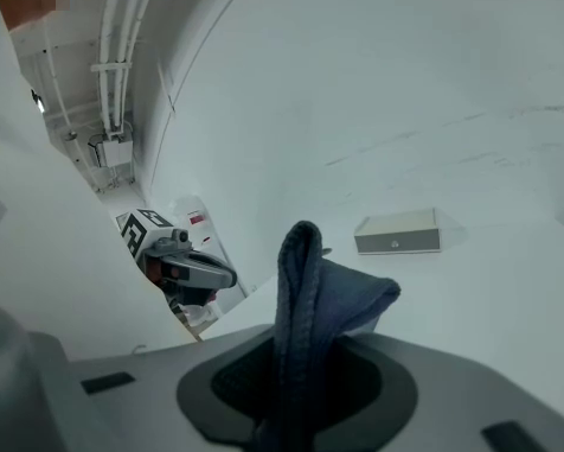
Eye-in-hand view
**Question:** Does point (202, 272) lie farther from the camera than point (256, 208)?
A) No
B) Yes
**Answer:** A

**Question:** closer one? point (250, 193) / point (143, 140)
A) point (143, 140)
B) point (250, 193)
**Answer:** B

**Question:** Could you estimate how far point (204, 325) is from the camera?
A) 87 cm
B) 25 cm
C) 161 cm
D) 47 cm
**Answer:** C

**Question:** Which sits further from the lens, point (289, 342) or point (224, 77)?
A) point (224, 77)
B) point (289, 342)
**Answer:** A

**Question:** How far would I have to move to get from point (143, 140) to point (250, 193) in a straight line?
A) 221 cm
B) 118 cm
**Answer:** A

